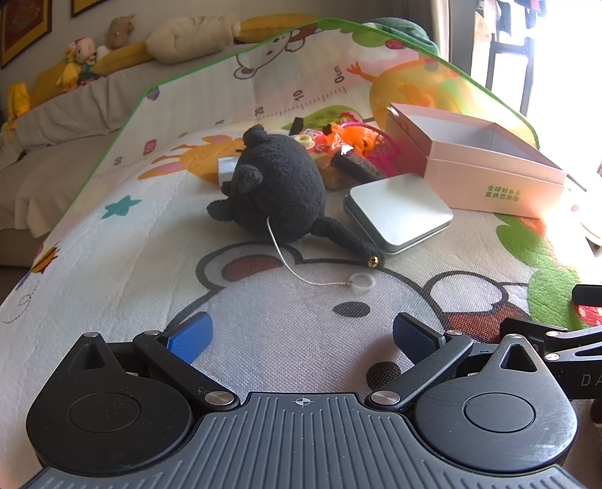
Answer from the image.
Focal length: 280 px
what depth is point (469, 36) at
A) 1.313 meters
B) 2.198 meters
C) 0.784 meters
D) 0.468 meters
C
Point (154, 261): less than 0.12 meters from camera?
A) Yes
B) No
B
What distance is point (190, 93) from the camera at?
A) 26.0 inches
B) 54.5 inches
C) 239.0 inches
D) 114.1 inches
A
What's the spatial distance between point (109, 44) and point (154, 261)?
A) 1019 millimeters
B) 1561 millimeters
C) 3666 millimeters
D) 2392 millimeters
B
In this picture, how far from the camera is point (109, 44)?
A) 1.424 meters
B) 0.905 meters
B
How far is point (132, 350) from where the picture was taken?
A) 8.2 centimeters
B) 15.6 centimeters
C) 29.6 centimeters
A
